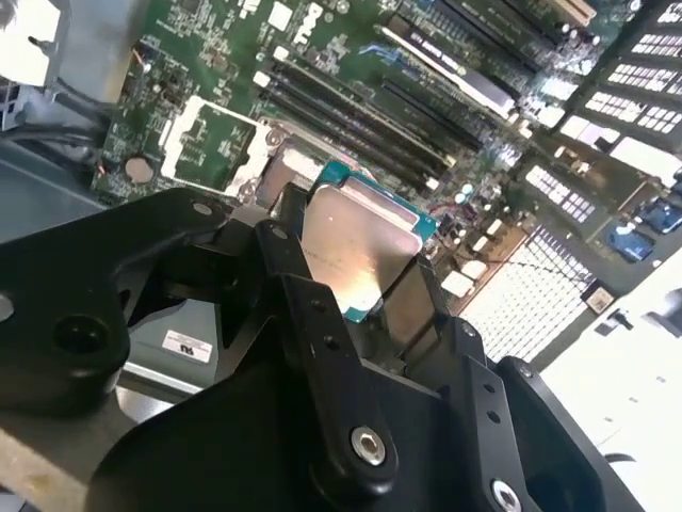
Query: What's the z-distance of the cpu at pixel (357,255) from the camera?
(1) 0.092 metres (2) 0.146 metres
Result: (2) 0.146 metres
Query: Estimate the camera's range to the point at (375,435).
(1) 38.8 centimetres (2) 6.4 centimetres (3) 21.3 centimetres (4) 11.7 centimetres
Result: (2) 6.4 centimetres
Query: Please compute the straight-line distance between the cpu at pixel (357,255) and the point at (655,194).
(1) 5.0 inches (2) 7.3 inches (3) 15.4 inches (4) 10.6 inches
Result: (2) 7.3 inches
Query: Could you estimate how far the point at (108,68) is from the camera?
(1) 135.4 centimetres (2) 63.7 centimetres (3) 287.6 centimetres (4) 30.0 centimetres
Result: (4) 30.0 centimetres
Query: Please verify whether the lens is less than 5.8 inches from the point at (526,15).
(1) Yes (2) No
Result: (2) No
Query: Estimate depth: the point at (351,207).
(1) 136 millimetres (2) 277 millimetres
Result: (1) 136 millimetres
